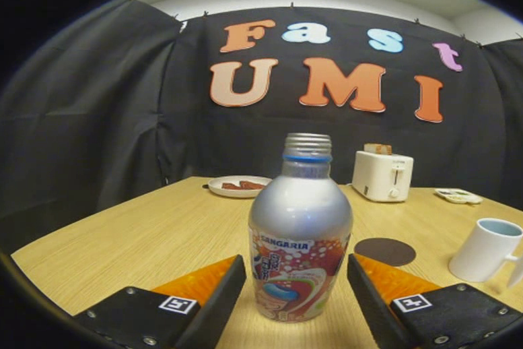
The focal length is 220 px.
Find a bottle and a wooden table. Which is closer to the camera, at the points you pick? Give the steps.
Bottle: pixel (300, 234), depth ≈ 11.5 cm
Wooden table: pixel (156, 234), depth ≈ 28.7 cm
Depths: 11.5 < 28.7
Closer: bottle
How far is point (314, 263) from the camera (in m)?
0.121
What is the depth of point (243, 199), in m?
0.520
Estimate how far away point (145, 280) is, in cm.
17.5
